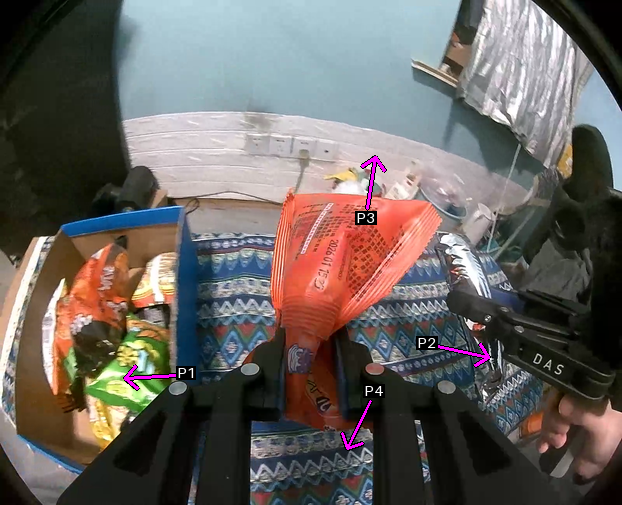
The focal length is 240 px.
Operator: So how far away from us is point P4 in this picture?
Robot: around 21.5 cm
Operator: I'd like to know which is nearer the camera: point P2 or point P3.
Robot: point P2
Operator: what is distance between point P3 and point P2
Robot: around 87.7 cm
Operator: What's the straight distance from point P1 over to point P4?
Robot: around 24.5 cm
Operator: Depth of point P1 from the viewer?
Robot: around 13.0 cm
